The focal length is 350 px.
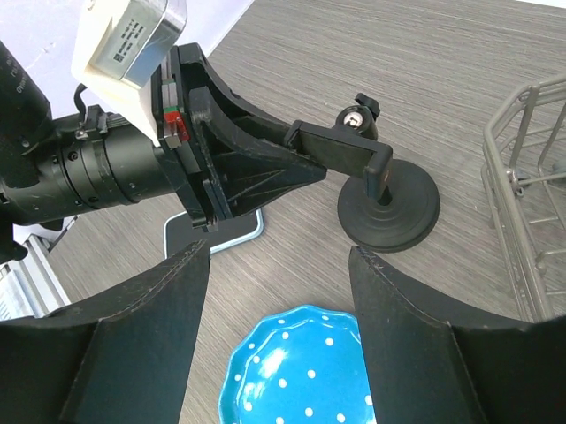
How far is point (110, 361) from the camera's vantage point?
6.7cm

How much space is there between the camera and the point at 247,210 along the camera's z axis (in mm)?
257

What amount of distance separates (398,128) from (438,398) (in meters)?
0.403

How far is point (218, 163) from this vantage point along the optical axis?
0.210m

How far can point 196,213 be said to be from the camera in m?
0.228

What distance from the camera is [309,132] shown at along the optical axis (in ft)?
0.775

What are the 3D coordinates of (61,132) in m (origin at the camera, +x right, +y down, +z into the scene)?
(-0.129, -0.046, 0.198)

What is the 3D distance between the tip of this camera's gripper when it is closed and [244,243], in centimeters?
31.2

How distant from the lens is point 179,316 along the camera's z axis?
0.358ft

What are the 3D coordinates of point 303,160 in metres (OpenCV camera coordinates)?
(0.014, -0.036, 0.243)

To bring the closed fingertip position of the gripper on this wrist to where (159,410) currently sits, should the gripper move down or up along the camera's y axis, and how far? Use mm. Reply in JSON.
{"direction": "down", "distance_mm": 36}

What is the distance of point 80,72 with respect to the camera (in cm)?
14.2

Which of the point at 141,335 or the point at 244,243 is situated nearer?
the point at 141,335

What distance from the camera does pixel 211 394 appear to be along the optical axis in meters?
0.399

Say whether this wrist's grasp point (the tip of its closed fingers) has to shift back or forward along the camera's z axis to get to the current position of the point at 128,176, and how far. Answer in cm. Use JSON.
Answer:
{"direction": "forward", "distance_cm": 5.4}

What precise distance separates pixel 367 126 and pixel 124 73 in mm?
159

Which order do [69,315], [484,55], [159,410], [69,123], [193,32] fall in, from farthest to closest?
[193,32], [484,55], [69,123], [159,410], [69,315]

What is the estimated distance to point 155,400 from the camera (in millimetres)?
89

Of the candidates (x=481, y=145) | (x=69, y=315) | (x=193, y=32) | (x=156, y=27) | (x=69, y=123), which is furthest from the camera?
(x=193, y=32)

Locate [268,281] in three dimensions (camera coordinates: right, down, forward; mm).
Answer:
(-19, 85, 423)

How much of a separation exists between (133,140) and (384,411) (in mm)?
182

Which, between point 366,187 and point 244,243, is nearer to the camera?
point 366,187

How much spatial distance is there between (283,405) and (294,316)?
0.294ft

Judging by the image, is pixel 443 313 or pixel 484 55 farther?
pixel 484 55

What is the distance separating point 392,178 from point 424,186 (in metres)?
0.036

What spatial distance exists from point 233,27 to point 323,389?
0.609 metres

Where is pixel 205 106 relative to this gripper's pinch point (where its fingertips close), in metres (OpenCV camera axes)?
(-0.037, -0.071, 0.025)
